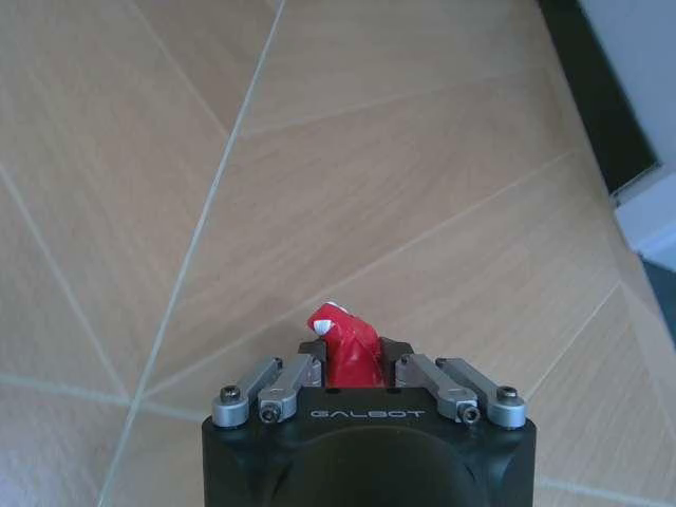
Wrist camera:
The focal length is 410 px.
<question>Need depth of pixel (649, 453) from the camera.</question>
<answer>Somewhere near 318 mm.</answer>
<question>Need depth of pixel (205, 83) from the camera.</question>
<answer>Somewhere near 338 mm.</answer>
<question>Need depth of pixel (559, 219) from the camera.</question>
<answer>Somewhere near 437 mm.</answer>
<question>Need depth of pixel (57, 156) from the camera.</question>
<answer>Somewhere near 256 mm.</answer>
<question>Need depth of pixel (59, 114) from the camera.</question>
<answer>Somewhere near 272 mm.</answer>
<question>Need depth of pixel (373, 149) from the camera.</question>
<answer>Somewhere near 376 mm.</answer>
